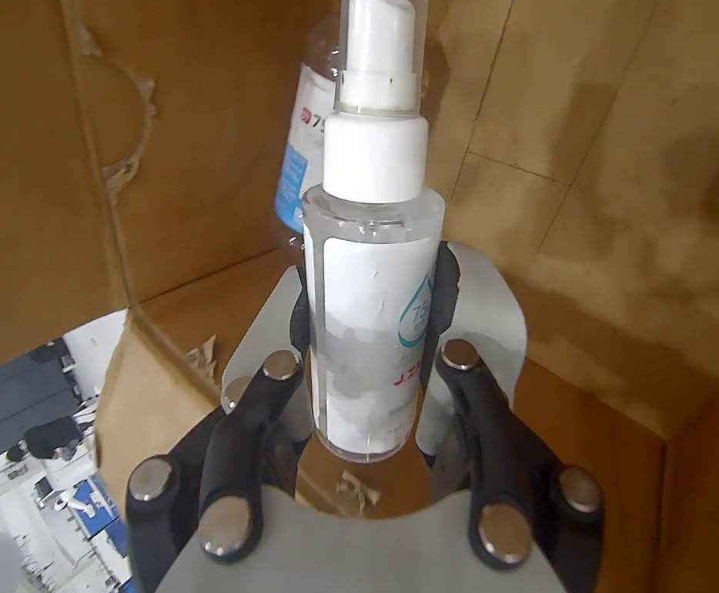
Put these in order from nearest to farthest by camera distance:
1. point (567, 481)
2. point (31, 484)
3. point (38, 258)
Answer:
point (567, 481), point (38, 258), point (31, 484)

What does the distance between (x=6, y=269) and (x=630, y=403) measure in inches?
12.55

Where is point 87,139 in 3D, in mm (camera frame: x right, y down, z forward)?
(-123, -70, 160)

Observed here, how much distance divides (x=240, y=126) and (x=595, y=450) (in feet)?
0.871

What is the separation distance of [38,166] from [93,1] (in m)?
0.072

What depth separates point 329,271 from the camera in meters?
0.091

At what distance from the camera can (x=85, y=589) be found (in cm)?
390.0

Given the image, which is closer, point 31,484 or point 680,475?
point 680,475

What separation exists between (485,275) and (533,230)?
4.55 inches

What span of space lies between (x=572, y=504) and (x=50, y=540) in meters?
6.021

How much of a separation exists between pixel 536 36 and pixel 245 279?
0.218 meters

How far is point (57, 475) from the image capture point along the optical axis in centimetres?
432.1

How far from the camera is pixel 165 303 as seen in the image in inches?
8.93

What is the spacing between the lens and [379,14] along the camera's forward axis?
0.223 feet

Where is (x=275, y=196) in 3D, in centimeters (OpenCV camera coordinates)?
(-6.2, -7.1, 25.9)

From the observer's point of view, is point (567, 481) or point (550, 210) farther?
point (550, 210)

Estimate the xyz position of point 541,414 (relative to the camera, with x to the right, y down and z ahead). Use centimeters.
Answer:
(9.9, 6.5, 19.9)

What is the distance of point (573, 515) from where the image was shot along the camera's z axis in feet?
0.205

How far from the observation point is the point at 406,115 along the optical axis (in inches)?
3.13

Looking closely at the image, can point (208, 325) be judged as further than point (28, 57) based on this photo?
Yes

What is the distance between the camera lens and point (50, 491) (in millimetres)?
4385

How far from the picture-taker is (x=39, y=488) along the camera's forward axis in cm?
439.7

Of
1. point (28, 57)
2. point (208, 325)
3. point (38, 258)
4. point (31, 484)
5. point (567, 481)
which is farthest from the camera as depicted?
point (31, 484)
